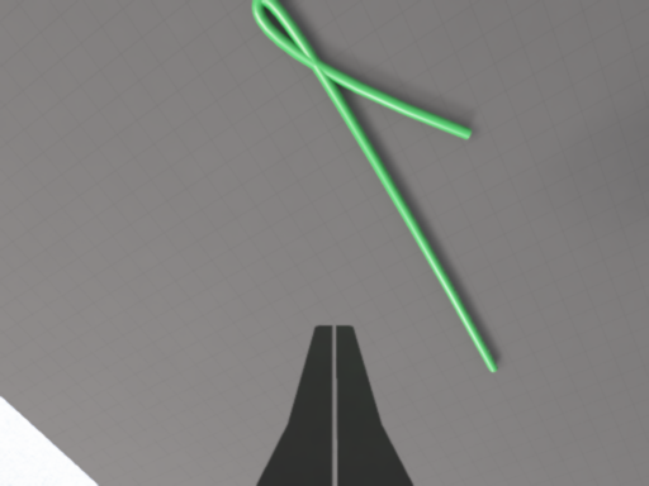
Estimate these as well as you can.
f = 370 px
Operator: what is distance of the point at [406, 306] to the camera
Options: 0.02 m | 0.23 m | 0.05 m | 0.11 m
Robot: 0.23 m
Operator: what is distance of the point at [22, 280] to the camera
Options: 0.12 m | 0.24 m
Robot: 0.24 m
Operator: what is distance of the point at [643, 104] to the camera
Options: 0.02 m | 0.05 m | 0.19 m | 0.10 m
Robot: 0.19 m
